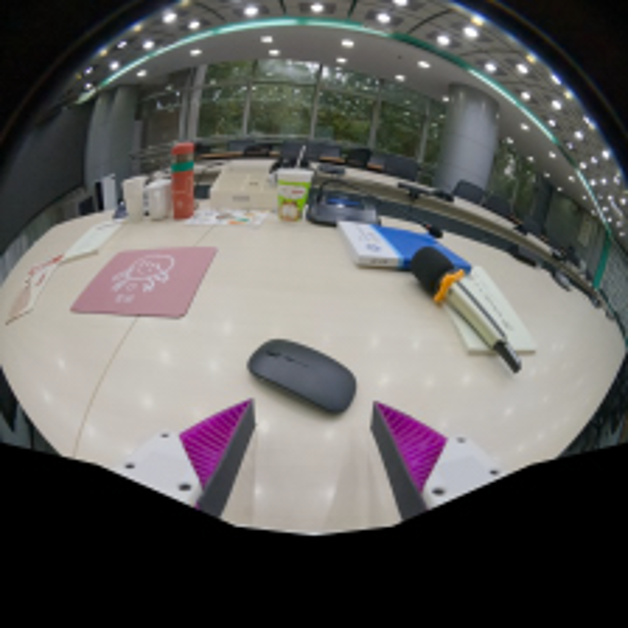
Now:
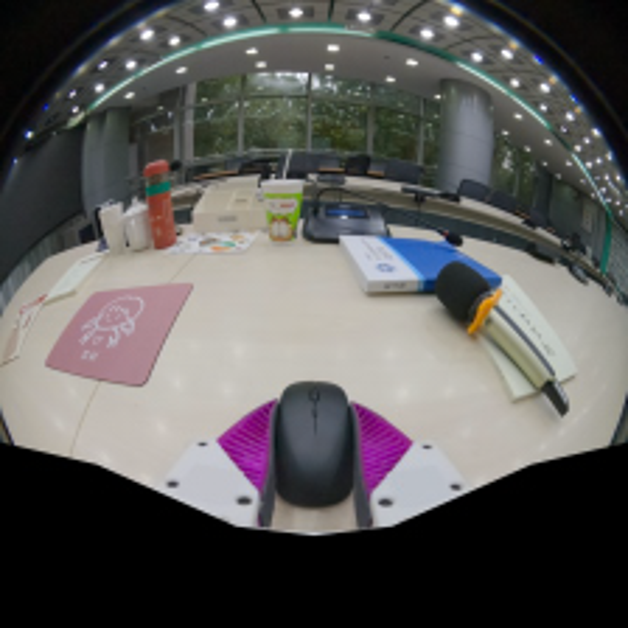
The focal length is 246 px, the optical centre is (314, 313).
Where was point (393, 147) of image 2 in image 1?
[396, 141]
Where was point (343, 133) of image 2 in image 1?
[347, 123]
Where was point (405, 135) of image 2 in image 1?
[408, 132]
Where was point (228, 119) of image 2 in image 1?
[234, 101]
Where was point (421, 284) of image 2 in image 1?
[401, 262]
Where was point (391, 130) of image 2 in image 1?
[395, 125]
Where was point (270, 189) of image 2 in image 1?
[284, 177]
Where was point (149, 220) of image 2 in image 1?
[172, 193]
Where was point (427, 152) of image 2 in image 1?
[429, 150]
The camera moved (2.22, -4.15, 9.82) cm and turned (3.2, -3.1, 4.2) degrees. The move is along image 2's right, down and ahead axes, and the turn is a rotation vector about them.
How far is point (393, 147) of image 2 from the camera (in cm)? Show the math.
Match in image 1: (396, 141)
Lens distortion: too large to triangulate
Estimated depth ≈ 420.7 cm
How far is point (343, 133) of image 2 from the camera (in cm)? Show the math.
Match in image 1: (347, 123)
Lens distortion: too large to triangulate
Estimated depth ≈ 401.6 cm
